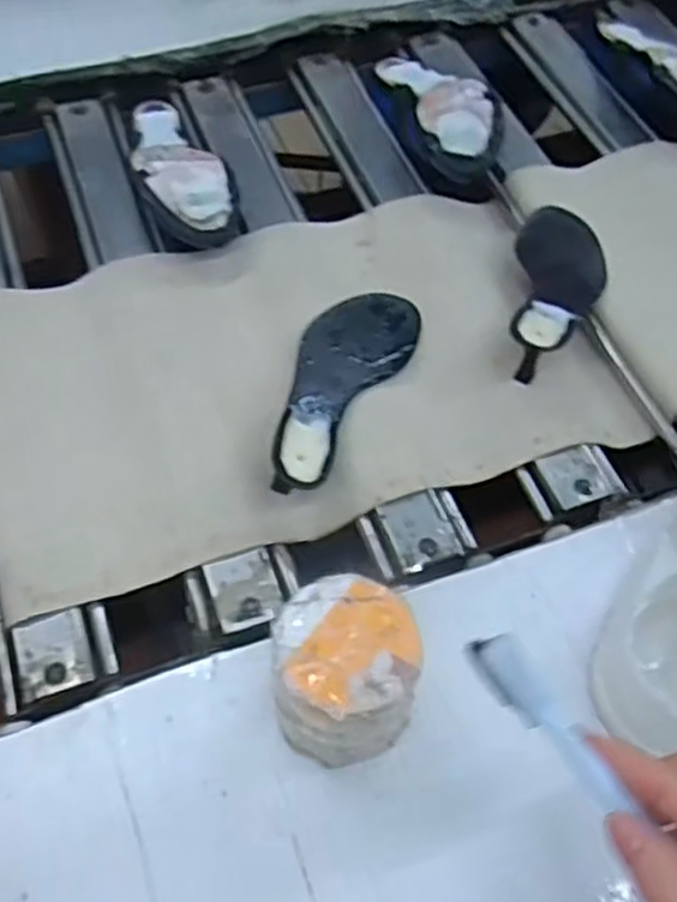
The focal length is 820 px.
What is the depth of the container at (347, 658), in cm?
45.4
